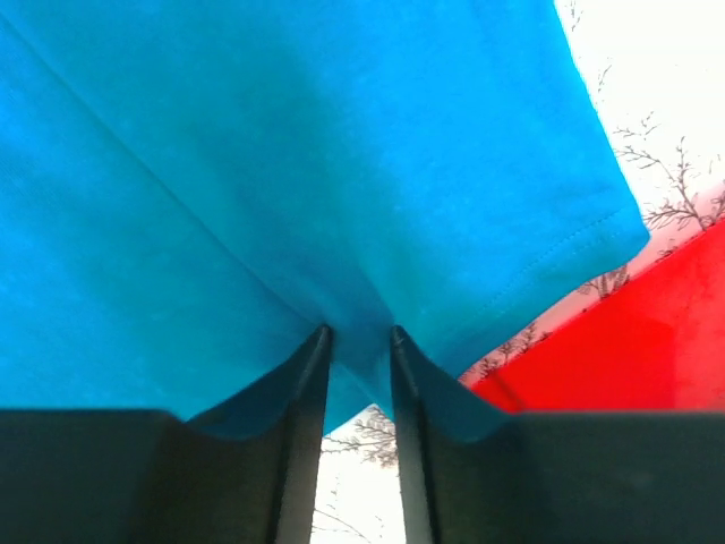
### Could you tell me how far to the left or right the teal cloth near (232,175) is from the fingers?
left by 35 millimeters

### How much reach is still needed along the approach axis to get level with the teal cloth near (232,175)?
19 millimeters

